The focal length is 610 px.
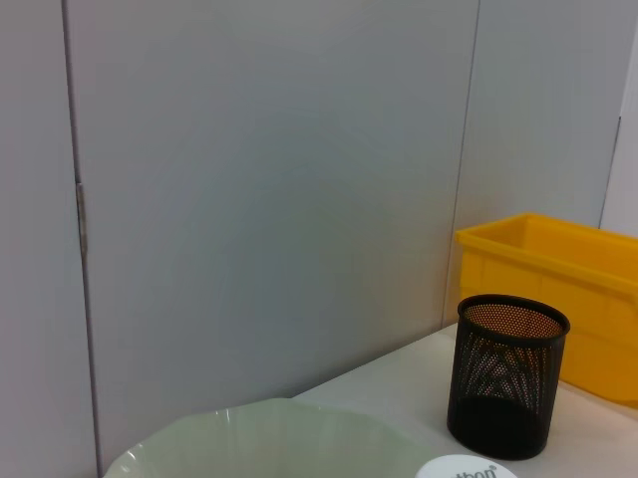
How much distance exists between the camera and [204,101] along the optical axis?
1.359ft

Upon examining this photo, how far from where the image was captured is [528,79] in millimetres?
695

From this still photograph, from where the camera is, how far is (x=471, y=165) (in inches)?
25.97

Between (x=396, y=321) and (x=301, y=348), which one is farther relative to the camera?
(x=396, y=321)

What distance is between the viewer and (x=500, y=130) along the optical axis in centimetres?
68.4

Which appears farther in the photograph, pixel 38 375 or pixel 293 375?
pixel 293 375

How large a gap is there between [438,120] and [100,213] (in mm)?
351

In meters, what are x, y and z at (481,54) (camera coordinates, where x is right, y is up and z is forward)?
(0.172, 0.190, 0.621)

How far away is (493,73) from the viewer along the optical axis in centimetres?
64.4

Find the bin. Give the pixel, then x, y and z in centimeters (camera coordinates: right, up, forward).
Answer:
(558, 284), at (22.7, -4.0, 56.3)

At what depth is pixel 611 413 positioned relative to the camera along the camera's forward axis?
54.0 centimetres

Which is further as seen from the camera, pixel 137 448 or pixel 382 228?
pixel 382 228

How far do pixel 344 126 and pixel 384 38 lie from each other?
0.084 meters

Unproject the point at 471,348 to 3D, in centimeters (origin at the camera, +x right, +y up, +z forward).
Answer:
(12.1, -8.2, 46.7)

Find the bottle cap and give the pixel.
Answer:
(464,468)

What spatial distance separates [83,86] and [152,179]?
0.073 m

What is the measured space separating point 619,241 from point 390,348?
0.865 feet

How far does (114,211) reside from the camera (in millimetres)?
390

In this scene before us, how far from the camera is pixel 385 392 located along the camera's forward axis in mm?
559

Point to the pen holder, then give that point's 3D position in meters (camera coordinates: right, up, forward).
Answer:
(507, 373), at (0.146, -0.100, 0.456)
